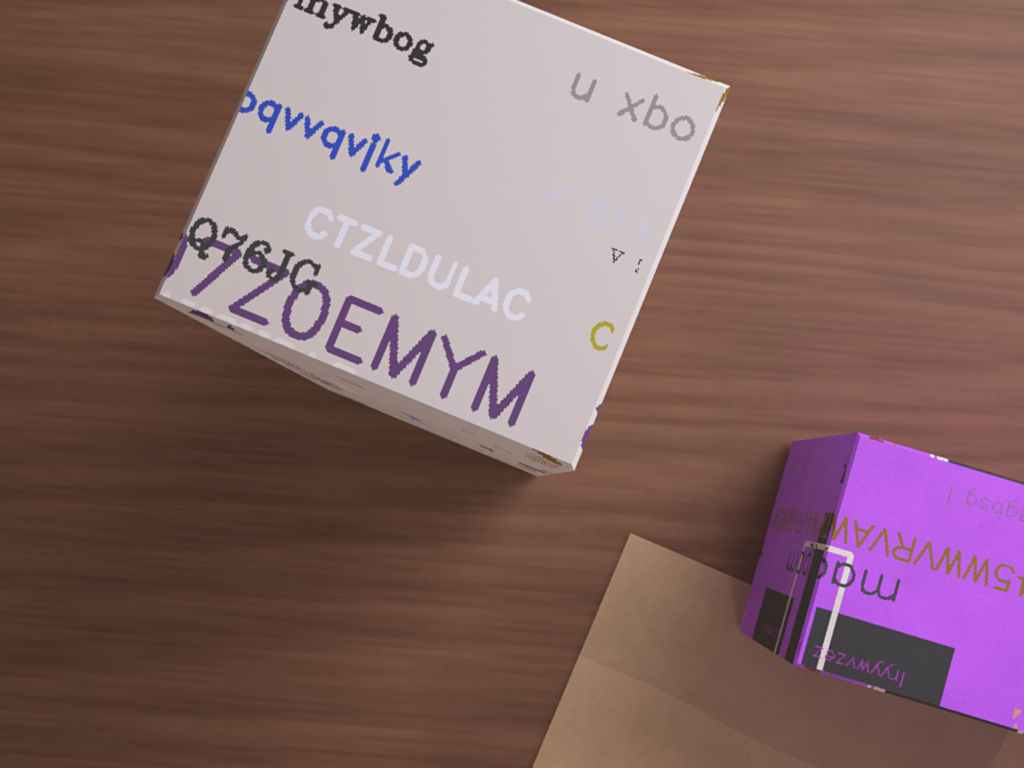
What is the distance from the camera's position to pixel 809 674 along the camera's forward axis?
407 millimetres

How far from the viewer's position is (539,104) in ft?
0.682

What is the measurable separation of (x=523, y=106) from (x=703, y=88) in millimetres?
29

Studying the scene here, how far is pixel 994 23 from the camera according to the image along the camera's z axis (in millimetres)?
425

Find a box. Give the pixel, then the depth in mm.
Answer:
(446, 213), 206 mm

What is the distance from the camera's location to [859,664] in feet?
1.088

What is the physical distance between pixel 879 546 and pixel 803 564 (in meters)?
0.025

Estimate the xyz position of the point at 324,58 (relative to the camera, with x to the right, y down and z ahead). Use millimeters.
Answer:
(-30, -53, 208)

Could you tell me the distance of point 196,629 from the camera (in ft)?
1.338

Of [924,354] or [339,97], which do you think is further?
[924,354]

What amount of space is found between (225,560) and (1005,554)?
23.3 cm

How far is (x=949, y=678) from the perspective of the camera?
1.087 ft

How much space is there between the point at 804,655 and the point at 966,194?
175mm

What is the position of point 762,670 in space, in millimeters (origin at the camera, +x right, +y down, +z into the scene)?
(79, 91, 407)

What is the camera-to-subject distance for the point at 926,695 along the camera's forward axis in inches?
13.03

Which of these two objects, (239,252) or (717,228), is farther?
(717,228)

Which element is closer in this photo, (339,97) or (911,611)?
(339,97)

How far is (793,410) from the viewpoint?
0.415 metres
